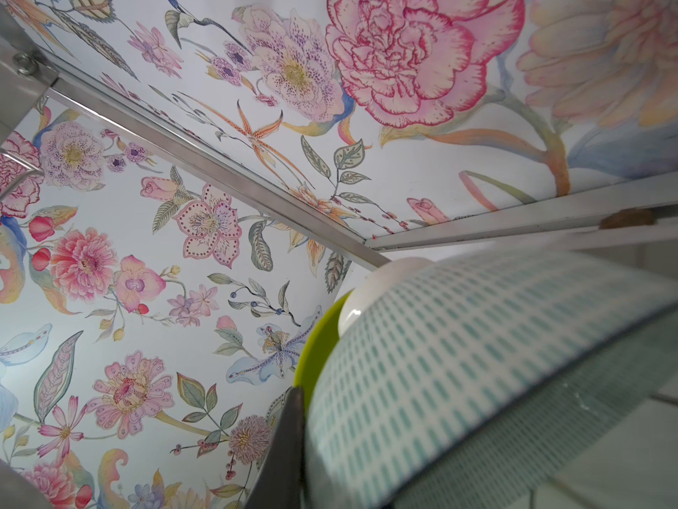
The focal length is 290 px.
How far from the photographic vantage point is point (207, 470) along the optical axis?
1.901 ft

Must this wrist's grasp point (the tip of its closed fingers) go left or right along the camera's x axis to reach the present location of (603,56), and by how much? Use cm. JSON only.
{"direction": "right", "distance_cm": 14.6}

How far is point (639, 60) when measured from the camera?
15.2cm

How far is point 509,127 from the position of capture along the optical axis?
0.219 metres

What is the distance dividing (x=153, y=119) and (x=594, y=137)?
0.661 meters

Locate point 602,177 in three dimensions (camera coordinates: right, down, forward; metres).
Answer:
(0.187, -0.052, 0.220)

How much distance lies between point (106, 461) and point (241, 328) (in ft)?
1.110

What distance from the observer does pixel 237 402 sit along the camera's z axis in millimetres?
599

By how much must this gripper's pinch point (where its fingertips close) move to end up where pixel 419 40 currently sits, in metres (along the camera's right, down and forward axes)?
(0.063, -0.181, 0.095)

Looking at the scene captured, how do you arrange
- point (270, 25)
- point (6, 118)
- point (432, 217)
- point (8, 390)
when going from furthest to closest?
1. point (8, 390)
2. point (432, 217)
3. point (270, 25)
4. point (6, 118)

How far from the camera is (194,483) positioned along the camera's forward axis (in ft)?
1.875

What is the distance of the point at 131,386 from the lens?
542 mm

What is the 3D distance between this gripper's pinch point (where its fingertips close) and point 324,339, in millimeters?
36

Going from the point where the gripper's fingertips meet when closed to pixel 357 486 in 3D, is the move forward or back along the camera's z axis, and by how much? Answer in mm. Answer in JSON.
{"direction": "back", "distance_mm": 45}

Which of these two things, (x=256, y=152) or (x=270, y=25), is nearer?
(x=270, y=25)

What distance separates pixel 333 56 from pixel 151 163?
506mm

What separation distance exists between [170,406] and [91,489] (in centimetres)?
18.8

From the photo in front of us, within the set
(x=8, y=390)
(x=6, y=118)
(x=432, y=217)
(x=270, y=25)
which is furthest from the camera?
(x=8, y=390)

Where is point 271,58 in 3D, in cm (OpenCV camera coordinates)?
(-6.7, -18.0, 26.6)

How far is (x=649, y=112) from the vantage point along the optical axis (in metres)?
0.170

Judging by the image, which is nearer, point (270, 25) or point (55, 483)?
point (270, 25)

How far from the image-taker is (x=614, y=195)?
211mm

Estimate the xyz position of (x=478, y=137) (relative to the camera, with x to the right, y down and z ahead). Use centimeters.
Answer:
(11.3, -9.0, 24.1)

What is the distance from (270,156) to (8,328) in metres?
0.579

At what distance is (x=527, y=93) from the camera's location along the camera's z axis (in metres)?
0.191

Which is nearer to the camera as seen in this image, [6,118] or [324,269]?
[6,118]

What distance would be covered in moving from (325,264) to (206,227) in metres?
0.273
